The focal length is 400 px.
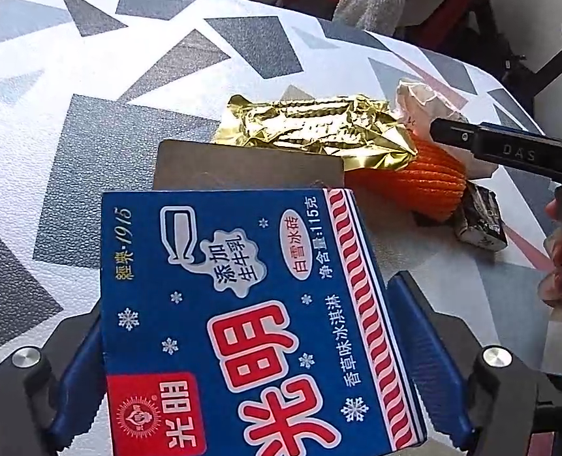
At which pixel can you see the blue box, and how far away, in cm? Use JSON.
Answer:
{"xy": [250, 324], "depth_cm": 9.9}

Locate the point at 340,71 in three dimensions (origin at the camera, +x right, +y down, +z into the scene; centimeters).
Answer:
(6.9, -17.4, 42.4)

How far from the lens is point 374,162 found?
0.24 meters

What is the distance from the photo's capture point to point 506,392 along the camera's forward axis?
70mm

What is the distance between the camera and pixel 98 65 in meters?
0.30

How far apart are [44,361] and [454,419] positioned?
8.9 centimetres

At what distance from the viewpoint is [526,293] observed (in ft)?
1.00

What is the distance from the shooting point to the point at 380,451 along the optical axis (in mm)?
88

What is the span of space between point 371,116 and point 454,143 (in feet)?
0.22

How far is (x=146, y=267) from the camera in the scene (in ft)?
0.32

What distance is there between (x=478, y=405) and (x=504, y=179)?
0.41 meters

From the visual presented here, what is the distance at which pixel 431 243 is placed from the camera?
0.30 metres

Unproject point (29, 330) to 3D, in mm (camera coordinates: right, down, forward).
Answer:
(-123, 56, 168)

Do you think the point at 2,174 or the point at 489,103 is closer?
the point at 2,174

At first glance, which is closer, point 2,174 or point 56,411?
point 56,411

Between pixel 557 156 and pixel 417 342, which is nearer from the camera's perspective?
pixel 417 342

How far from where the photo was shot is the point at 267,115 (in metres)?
0.28

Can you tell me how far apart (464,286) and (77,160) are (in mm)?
293
